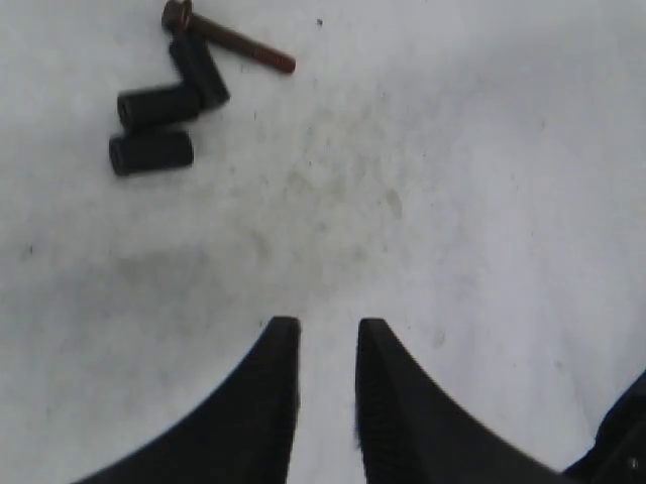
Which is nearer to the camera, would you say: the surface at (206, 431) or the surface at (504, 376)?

surface at (206, 431)

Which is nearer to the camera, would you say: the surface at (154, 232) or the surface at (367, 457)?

surface at (367, 457)

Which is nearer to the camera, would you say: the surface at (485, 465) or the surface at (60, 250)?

surface at (485, 465)

